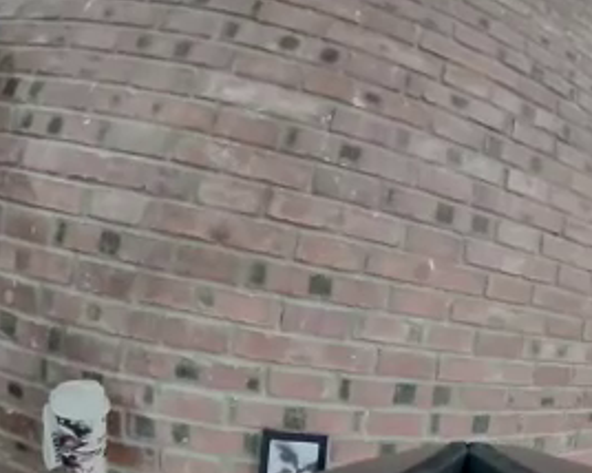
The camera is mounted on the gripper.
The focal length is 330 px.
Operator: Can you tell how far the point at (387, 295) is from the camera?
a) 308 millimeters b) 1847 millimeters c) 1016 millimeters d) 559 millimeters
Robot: d
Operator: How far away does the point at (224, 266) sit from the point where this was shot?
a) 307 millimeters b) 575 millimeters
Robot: b
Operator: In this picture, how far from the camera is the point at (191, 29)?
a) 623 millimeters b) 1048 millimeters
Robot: a
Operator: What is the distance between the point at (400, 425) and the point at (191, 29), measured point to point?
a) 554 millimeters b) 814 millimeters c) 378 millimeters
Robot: b
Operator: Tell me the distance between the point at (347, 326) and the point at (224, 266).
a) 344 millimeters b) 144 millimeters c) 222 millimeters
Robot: c
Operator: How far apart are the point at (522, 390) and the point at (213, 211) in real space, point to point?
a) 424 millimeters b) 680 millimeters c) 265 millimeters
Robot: b
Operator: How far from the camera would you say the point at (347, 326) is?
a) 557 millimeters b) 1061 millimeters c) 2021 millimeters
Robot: a
